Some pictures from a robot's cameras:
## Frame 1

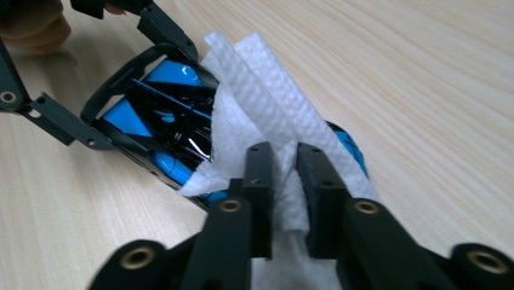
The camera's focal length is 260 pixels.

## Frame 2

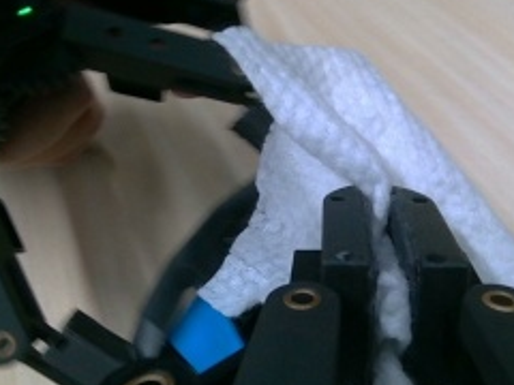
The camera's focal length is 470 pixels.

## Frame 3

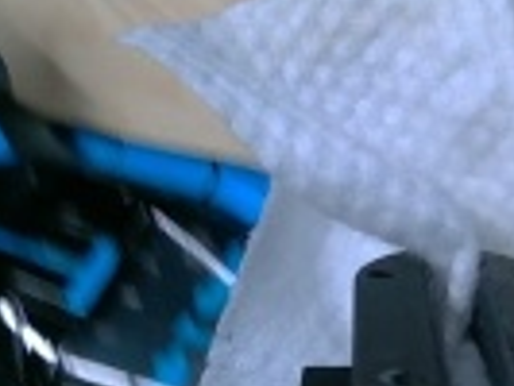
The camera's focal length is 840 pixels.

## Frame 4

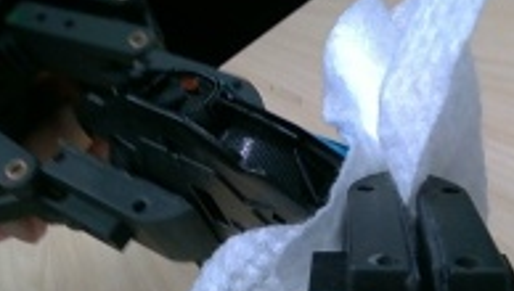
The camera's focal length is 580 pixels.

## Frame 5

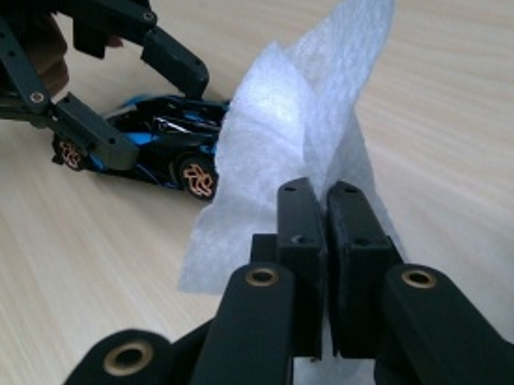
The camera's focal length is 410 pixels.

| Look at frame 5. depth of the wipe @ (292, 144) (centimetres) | 13.4 |
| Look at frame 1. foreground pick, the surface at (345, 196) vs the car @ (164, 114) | surface at (345, 196) |
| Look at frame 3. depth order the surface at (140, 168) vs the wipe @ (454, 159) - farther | surface at (140, 168) |
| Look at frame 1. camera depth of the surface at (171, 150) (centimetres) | 12.9 |
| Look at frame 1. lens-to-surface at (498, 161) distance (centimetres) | 13.7 |
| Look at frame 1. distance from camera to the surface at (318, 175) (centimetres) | 7.6 |
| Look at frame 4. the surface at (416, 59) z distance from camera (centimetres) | 10.1 |
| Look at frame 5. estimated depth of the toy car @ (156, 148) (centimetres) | 21.5 |
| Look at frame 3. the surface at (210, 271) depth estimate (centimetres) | 14.5 |
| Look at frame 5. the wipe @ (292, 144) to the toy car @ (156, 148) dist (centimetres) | 10.4 |
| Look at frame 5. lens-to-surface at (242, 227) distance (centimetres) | 13.5 |
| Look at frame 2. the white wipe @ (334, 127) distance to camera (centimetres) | 10.4 |
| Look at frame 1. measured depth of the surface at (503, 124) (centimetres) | 14.7 |
